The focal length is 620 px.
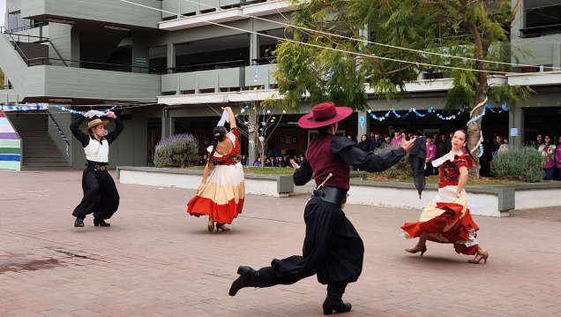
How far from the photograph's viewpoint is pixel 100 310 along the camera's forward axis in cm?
573

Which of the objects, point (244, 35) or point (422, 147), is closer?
point (422, 147)

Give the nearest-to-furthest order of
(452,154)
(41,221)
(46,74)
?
(452,154)
(41,221)
(46,74)

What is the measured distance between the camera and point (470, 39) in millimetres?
18156

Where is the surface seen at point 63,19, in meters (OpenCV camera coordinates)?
(-10.77, -6.89, 30.98)

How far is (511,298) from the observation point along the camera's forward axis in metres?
6.34

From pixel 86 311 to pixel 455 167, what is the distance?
5.16 meters

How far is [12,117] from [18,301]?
3116 centimetres

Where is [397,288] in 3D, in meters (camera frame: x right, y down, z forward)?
(1.27, 1.41, 6.76)

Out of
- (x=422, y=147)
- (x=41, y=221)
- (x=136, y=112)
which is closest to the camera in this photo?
(x=422, y=147)

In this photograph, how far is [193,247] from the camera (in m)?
9.41

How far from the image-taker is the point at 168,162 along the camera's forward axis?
23547 mm

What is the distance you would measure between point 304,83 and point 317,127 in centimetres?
1118

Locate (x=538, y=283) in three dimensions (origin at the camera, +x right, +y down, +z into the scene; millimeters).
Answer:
(2975, 1434, 7184)

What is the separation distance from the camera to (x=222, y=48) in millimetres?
36938

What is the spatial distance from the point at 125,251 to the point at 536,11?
2060 cm

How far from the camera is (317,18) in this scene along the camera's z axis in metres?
17.0

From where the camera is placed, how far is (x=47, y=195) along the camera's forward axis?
18062 millimetres

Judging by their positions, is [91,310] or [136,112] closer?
[91,310]

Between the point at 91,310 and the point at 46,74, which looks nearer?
the point at 91,310

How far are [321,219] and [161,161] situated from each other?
61.2 ft

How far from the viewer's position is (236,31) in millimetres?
30703

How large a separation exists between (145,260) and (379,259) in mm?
3160
